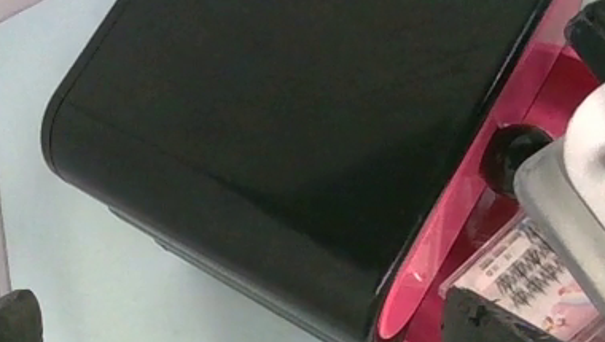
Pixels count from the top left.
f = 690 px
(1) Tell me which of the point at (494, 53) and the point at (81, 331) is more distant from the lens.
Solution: The point at (81, 331).
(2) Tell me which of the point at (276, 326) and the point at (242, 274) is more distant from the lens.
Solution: The point at (276, 326).
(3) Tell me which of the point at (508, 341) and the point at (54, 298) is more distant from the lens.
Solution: The point at (54, 298).
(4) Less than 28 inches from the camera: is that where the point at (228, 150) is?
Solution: Yes.
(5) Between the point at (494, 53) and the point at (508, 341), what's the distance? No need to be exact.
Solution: 7 inches.
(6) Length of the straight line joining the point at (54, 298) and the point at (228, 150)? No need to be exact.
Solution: 11 inches.
